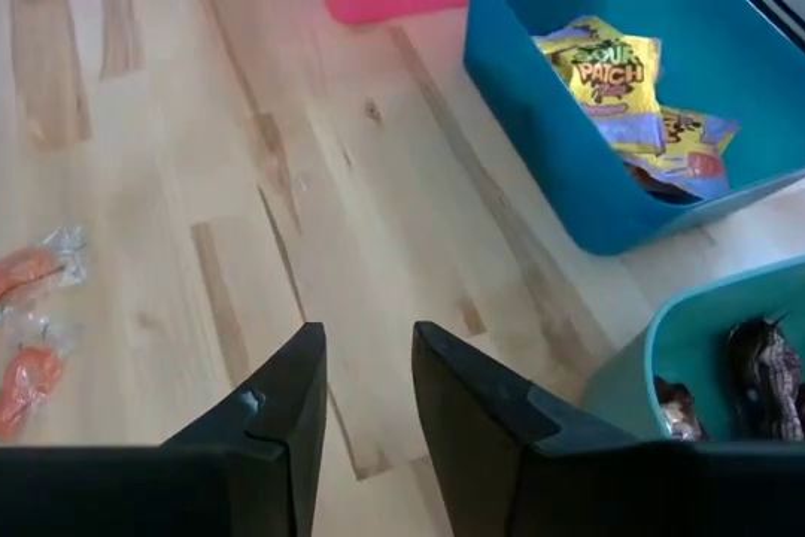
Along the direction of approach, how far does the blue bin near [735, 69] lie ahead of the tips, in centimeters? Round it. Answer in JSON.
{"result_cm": 19}
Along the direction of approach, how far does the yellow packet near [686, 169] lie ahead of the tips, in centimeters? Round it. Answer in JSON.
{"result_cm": 16}
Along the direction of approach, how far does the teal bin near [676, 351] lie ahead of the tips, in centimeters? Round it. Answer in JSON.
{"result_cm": 11}
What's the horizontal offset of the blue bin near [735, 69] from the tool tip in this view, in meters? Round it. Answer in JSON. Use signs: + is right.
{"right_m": 0.21}
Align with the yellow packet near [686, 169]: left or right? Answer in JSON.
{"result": "right"}
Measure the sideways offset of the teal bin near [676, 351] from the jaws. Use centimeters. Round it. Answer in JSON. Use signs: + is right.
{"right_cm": 15}
